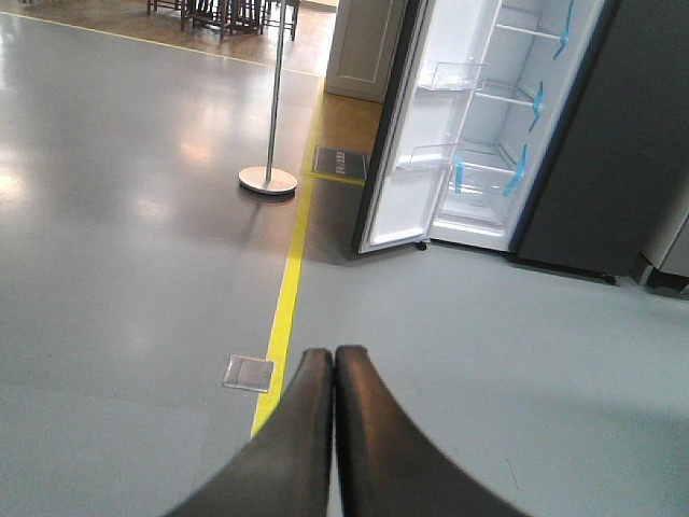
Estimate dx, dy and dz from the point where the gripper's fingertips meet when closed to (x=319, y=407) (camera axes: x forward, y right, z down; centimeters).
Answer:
(-3.2, -0.2, -0.2)

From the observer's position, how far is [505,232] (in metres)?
2.25

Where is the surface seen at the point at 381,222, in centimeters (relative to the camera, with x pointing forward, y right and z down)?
(195.0, 18.7, -4.9)

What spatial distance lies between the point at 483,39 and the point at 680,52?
2.220 feet

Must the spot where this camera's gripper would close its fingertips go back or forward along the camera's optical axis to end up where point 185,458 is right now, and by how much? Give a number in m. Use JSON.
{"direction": "forward", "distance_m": 1.023}

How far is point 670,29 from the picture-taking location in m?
1.77

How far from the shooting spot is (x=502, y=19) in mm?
2258

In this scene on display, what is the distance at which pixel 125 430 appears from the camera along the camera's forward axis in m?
1.18

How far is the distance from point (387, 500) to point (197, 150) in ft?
9.30

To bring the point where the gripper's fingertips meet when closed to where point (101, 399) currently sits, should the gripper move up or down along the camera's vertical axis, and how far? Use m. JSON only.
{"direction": "down", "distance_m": 0.349}

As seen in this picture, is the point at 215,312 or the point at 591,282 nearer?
the point at 215,312

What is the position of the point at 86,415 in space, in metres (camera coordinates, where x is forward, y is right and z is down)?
(1.199, -0.544, 0.400)

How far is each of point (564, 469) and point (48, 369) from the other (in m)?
1.27

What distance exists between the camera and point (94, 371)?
4.325ft

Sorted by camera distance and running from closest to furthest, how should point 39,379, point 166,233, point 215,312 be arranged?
point 39,379 < point 215,312 < point 166,233

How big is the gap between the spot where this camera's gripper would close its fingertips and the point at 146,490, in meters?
1.12

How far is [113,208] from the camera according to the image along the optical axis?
206.8cm

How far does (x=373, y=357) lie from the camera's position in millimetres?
1538

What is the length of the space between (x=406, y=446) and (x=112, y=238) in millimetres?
1953

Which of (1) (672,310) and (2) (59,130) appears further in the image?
(2) (59,130)

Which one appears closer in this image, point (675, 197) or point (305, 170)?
point (675, 197)

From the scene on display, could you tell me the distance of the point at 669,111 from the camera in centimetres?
189.4

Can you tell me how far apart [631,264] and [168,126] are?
7.935 ft

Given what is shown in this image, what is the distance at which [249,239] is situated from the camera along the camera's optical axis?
201.9cm

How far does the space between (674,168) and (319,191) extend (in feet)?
4.75

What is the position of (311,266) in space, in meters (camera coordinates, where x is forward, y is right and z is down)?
(1.921, -0.069, 0.111)

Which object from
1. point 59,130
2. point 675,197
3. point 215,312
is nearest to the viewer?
point 215,312
